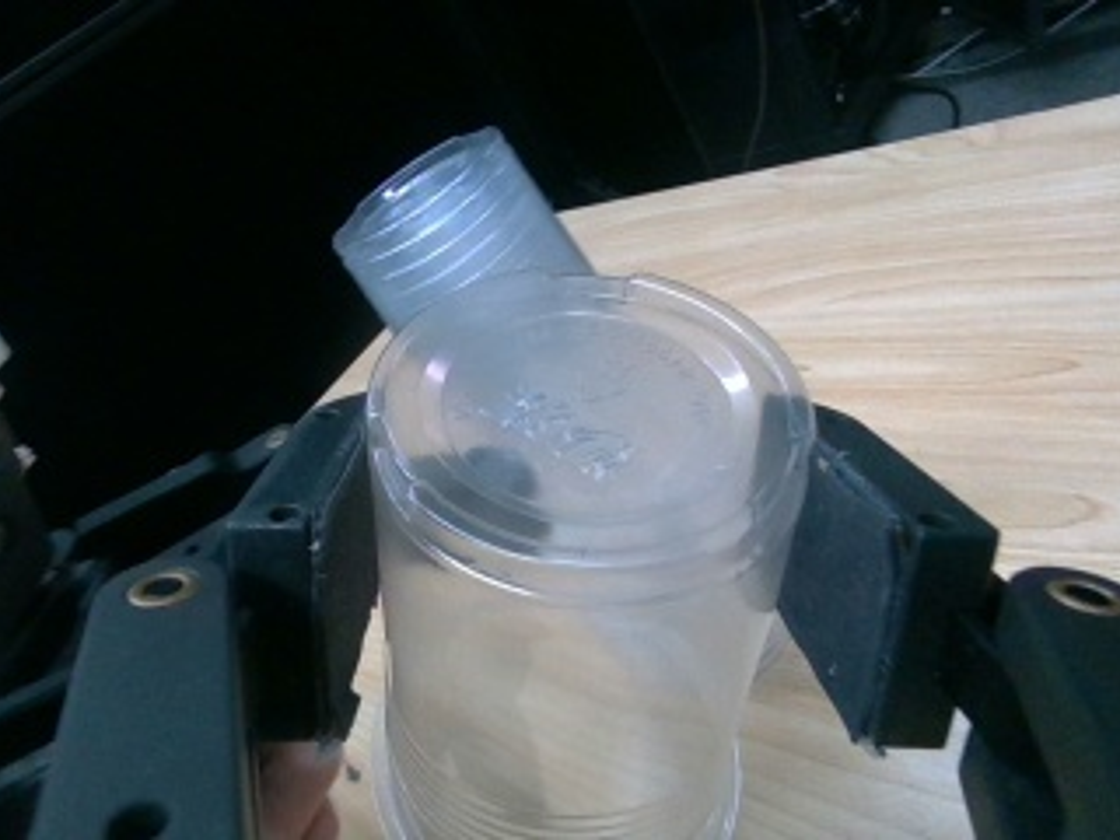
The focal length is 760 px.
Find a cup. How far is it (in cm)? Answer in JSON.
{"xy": [593, 428], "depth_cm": 8.8}
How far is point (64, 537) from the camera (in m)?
0.166
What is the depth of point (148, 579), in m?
0.068
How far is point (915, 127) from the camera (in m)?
1.587
